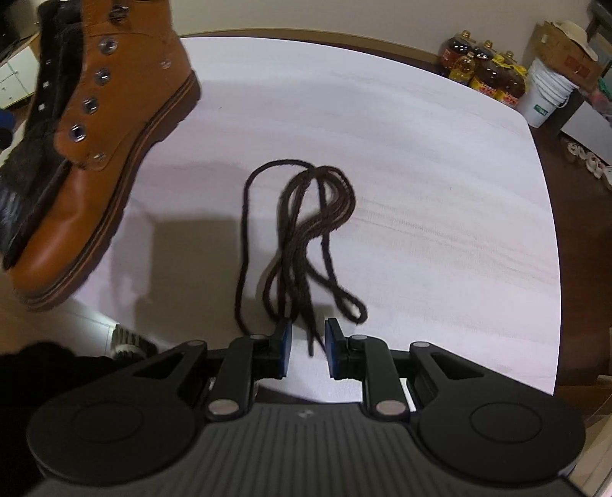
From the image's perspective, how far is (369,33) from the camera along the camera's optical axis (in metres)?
1.188

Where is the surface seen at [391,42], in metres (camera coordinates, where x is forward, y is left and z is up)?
(1.211, -0.476, 1.199)

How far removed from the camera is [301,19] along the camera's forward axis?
1.163 m

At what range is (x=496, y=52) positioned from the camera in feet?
3.200

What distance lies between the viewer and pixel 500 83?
1.005m

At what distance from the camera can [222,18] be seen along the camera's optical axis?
3.818 feet

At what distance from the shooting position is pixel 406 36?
115.3cm

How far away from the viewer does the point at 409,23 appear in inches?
41.97

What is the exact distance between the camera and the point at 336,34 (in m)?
1.229

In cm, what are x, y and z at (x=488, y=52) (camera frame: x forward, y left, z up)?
(95.7, -93.9, 105.7)

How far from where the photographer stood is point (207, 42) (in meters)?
0.272
